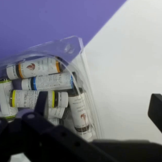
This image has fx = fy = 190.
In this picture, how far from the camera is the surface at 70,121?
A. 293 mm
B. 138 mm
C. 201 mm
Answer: A
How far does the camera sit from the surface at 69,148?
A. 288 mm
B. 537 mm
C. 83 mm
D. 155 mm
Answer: C
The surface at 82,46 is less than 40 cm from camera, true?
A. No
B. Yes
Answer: B
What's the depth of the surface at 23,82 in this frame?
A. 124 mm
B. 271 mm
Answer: B
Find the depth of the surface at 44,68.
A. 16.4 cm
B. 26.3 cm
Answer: B
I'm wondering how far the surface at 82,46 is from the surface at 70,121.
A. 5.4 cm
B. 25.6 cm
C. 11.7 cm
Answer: C
